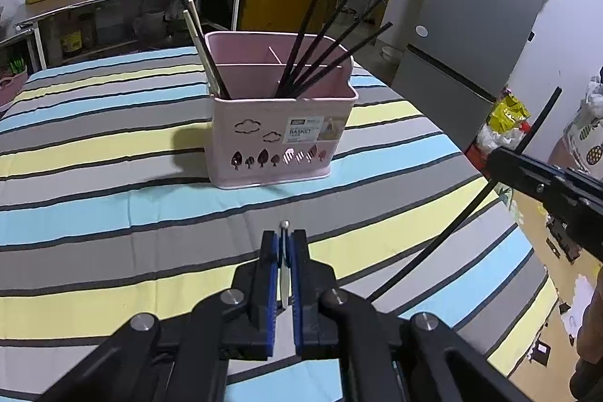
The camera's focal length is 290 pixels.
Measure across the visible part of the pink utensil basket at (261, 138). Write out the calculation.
Real size ≈ 17.0 cm
Opposite edges: (281, 33), (281, 182)
Size in pixels = 182 − 33 = 149 px
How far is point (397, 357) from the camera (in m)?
0.063
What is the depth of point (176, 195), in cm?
28.9
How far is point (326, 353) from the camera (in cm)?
6.7
